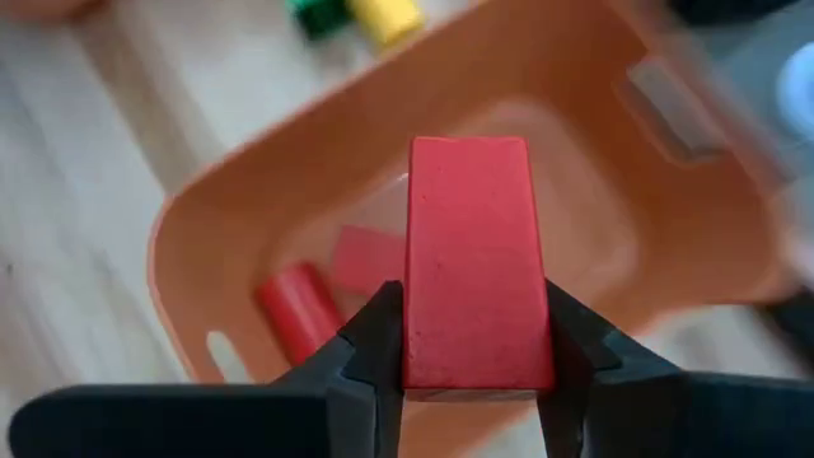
the small red rectangular plastic block near (476, 305) range from camera	8.2 cm
object width the small red rectangular plastic block near (476, 305)	2.8 cm
the orange bin near (659, 233) to the small red rectangular plastic block near (476, 305) straight line	16.0 cm
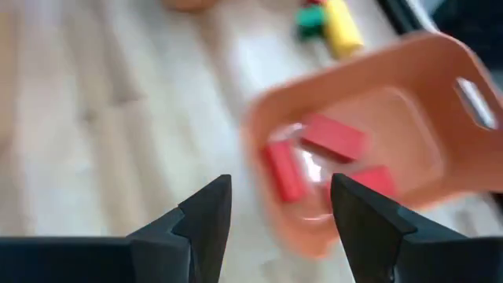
the orange bin range from camera	28.1 cm
the orange bin near (390, 93) to the small red rectangular plastic block near (327, 134) straight line	9.5 cm
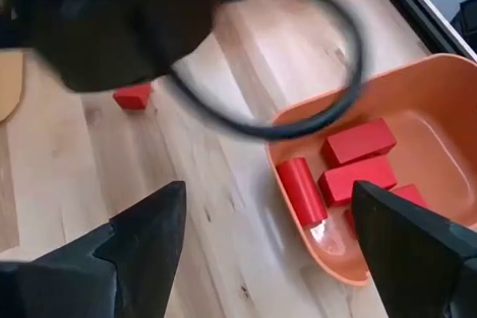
the red block near (363, 142) range from camera	31.1 cm
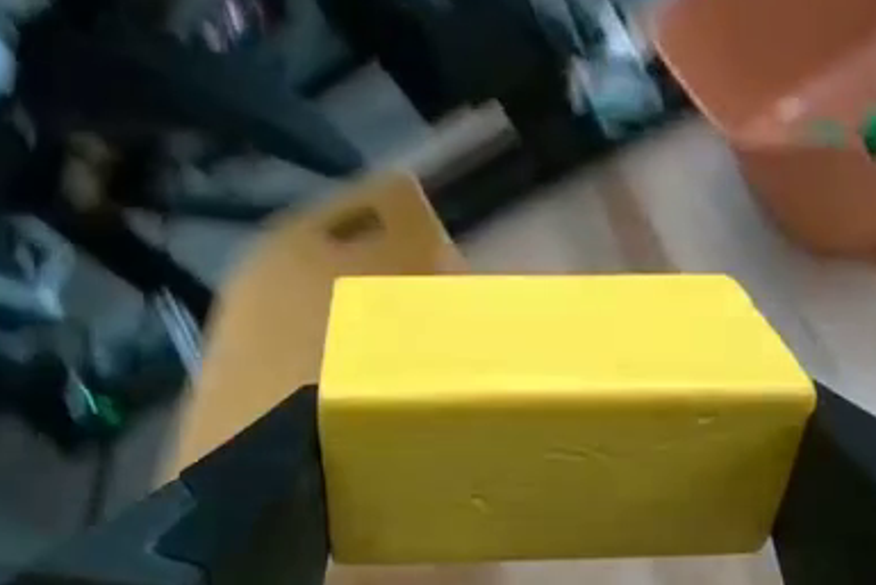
the yellow block near (563, 415) range from camera	8.9 cm
